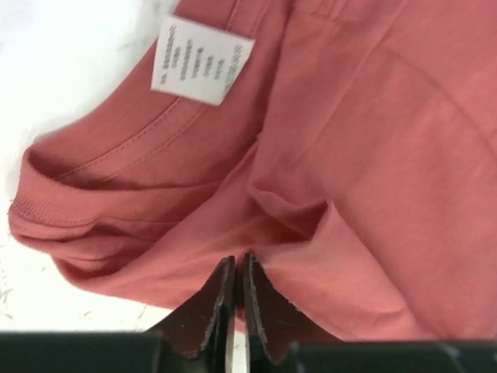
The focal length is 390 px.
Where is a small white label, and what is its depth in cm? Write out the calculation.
Location: (200, 59)
Edges: (156, 50), (239, 74)
Apparent size = sqrt((239 - 156)^2 + (74 - 50)^2) = 86 px
Actual size: about 3.1 cm
Depth = focal length * actual size / apparent size = 390 * 3.1 / 86 = 14.1 cm
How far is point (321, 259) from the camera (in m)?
0.172
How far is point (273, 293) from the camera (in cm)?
10.7
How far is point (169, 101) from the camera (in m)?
0.152
